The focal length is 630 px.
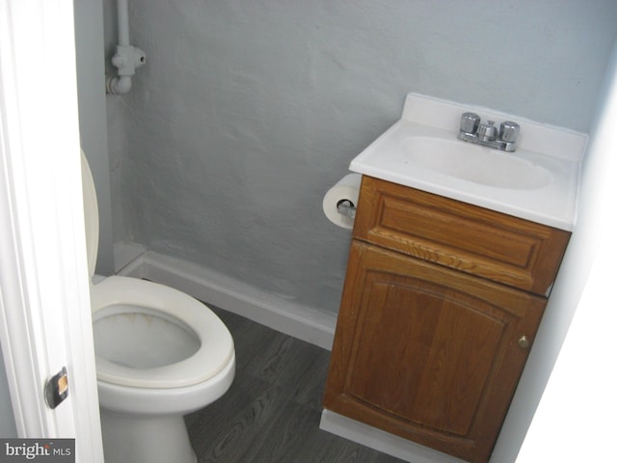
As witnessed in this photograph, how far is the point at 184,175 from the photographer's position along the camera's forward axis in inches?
84.4

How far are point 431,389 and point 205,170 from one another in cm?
102

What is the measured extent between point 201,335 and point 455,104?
0.91m

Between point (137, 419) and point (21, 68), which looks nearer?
point (21, 68)

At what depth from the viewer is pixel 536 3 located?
5.06ft

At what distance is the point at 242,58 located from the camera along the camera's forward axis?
6.21ft

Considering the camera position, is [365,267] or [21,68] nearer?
[21,68]

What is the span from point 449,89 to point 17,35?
1328 mm

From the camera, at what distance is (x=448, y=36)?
164 cm

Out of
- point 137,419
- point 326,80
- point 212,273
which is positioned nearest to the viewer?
point 137,419

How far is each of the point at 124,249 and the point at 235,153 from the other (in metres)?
0.61

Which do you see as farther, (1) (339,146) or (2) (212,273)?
(2) (212,273)

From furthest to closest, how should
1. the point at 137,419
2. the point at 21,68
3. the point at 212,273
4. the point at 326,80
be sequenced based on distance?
the point at 212,273 > the point at 326,80 > the point at 137,419 > the point at 21,68

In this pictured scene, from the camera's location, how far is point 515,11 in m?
1.56

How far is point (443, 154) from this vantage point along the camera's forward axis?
1698 mm

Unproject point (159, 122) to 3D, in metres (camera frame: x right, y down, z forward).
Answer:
(-0.50, -0.36, 2.09)

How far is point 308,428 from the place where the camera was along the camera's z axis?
1.83 m

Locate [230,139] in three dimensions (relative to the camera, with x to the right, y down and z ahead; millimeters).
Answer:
(-249, -296, 2021)

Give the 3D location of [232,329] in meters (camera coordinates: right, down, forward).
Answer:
(-0.26, 0.34, 2.19)

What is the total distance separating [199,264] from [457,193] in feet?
3.90

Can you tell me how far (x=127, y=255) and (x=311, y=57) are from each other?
3.35 ft

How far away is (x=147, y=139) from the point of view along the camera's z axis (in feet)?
7.00

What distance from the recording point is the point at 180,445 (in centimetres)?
158
